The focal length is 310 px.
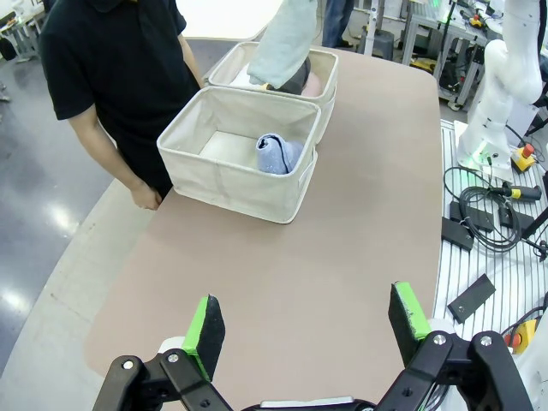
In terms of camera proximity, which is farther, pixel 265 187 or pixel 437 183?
pixel 437 183

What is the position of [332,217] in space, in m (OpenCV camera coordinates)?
(0.122, 0.017, 0.623)

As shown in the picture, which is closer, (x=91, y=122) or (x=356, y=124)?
(x=91, y=122)

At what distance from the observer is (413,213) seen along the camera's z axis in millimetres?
622

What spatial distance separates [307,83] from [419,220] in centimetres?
43.7

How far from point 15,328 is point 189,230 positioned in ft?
5.34

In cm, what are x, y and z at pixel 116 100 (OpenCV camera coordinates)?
(-37.4, -26.0, 65.2)

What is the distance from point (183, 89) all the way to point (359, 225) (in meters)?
0.57

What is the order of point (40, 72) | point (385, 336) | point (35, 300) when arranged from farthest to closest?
point (40, 72) → point (35, 300) → point (385, 336)

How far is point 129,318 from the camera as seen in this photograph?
20.03 inches

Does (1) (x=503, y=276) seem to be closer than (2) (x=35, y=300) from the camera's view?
Yes

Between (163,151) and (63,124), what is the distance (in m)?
2.48

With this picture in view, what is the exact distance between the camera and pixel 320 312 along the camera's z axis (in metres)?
0.52

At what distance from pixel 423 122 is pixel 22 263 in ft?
7.34

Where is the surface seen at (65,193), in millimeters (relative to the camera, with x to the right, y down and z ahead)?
(-1432, -101, 1820)

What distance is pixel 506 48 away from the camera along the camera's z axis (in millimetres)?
617

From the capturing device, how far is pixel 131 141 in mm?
755

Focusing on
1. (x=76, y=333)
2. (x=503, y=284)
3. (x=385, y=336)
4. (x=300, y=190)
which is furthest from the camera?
(x=76, y=333)

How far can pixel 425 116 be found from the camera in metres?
0.81

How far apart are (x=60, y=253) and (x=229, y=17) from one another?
1.61 meters

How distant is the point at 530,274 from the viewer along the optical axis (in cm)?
66.2

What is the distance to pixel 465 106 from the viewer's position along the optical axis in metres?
2.22

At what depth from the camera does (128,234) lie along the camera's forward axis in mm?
1607
